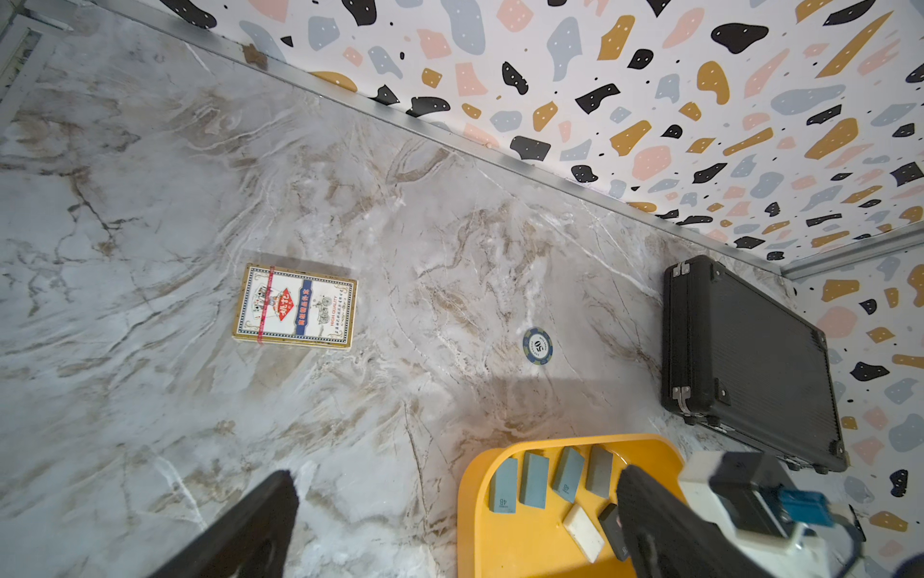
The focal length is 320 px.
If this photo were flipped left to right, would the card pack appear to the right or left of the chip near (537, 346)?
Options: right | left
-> right
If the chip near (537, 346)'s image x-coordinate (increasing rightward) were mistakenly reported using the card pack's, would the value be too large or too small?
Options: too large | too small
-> too small
